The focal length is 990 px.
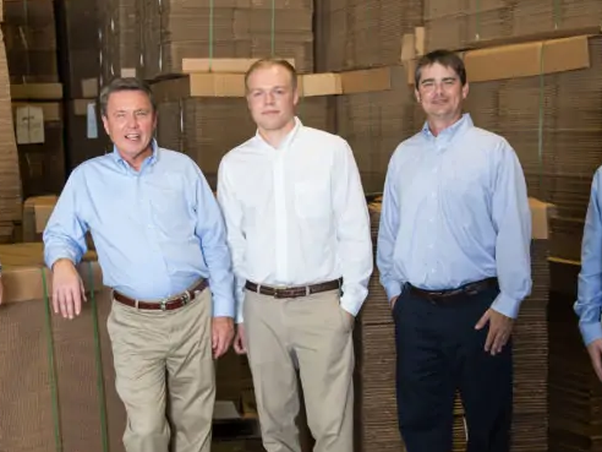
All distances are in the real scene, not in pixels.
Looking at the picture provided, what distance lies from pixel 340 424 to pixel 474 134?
1178 mm

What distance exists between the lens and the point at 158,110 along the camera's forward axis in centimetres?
595

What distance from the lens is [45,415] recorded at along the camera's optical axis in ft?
12.0

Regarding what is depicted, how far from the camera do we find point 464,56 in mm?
5195

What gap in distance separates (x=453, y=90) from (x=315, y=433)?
4.52ft

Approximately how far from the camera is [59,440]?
12.2 feet

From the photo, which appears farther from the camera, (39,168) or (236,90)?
(39,168)

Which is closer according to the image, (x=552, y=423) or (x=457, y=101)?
(x=457, y=101)

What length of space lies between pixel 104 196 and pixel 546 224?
194cm

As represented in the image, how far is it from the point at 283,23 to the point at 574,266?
208 centimetres

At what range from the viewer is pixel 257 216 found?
3677 millimetres

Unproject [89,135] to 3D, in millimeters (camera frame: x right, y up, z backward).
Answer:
(-1555, 670, -7205)

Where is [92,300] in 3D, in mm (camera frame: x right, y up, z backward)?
(-809, -289, -3776)

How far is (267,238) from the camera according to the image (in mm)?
3662

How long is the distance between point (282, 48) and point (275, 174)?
86.0 inches

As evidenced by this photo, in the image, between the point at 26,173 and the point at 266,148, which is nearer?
the point at 266,148

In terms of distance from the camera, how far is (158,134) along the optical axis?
19.4ft

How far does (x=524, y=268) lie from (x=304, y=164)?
0.87 m

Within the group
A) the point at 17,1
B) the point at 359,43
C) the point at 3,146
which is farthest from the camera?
the point at 17,1

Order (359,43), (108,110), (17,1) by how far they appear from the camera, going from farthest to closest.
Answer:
(17,1) → (359,43) → (108,110)

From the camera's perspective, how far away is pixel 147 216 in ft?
11.5

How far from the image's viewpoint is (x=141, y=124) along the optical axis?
11.4 ft

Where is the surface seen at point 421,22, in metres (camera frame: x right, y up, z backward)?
(0.64, 1.09, -5.44)
